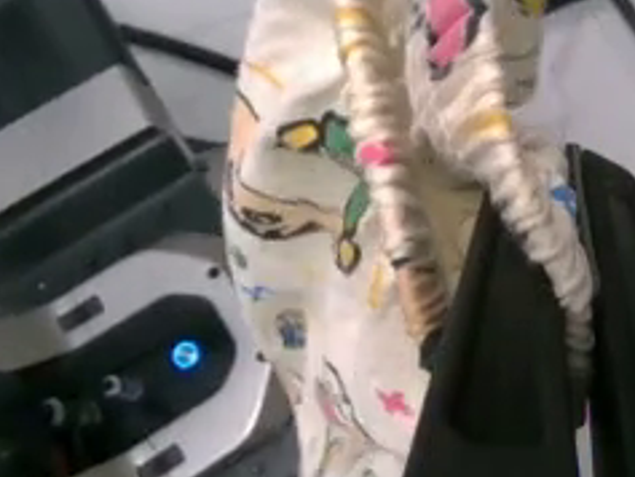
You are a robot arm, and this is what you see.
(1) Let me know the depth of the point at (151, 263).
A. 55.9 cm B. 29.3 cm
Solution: A
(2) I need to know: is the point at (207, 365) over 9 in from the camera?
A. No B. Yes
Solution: B
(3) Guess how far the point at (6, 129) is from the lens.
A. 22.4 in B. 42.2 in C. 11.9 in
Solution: A
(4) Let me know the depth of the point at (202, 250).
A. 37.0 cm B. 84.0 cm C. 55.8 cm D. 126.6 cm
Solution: C
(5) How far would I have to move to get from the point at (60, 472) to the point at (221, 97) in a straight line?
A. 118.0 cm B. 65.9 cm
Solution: B
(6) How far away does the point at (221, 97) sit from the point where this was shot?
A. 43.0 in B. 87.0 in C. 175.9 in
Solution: A
